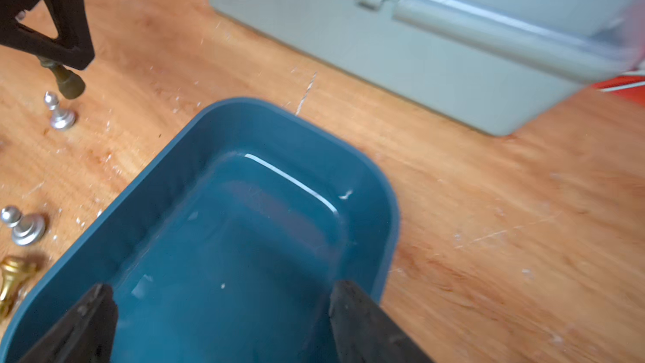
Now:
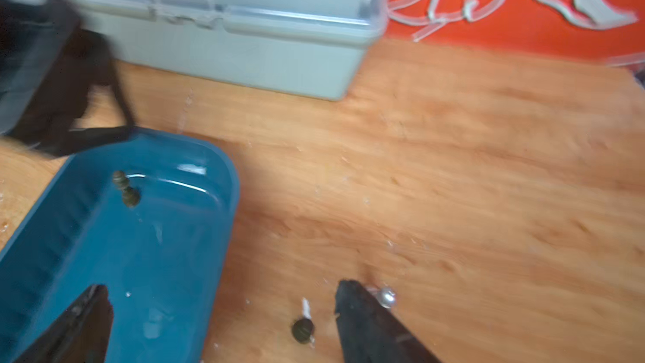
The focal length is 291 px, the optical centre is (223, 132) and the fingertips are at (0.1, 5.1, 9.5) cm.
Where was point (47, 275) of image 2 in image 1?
[146, 231]
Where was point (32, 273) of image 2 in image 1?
[135, 224]
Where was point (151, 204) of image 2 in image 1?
[256, 192]
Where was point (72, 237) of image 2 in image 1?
[175, 200]
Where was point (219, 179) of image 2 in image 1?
[346, 190]
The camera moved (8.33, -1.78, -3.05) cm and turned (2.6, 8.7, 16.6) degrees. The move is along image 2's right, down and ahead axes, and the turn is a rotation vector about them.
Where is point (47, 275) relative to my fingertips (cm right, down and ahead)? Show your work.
Same point in image 1: (146, 231)
Lens distortion: small
Corrected for the turn = (146, 231) rotated by (-2.6, -8.7, -16.6) degrees = (131, 277)
Shift in x = 131 - 47 = 84 px
Pixels from centre = 131 - 223 = -92 px
Depth = (focal length * move right - pixels from centre * move ahead) / shift = (291 * 8.33 - (-92) * (-3.05)) / 84 = (2424.03 - 280.6) / 84 = 2143.43 / 84 = 25.5 cm
Right of the camera ~ -15.5 cm
Down from the camera ~ 11.7 cm
Offset = (right, down, depth) - fingertips = (-15.5, 11.7, 25.5) - (0.1, 5.1, 9.5) = (-15.6, 6.6, 16.0) cm
Between the fingers? no
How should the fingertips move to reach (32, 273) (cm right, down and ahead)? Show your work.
Same point in image 1: (135, 224)
Lens distortion: small
Corrected for the turn = (135, 224) rotated by (-2.6, -8.7, -16.6) degrees = (118, 274)
Shift in x = 118 - 32 = 86 px
Pixels from centre = 118 - 223 = -105 px
Depth = (focal length * move right - pixels from centre * move ahead) / shift = (291 * 8.33 - (-105) * (-3.05)) / 86 = (2424.03 - 320.25) / 86 = 2103.78 / 86 = 24.5 cm
Right of the camera ~ -16.2 cm
Down from the camera ~ 11.1 cm
Offset = (right, down, depth) - fingertips = (-16.2, 11.1, 24.5) - (0.1, 5.1, 9.5) = (-16.3, 6.0, 15.0) cm
Between the fingers? no
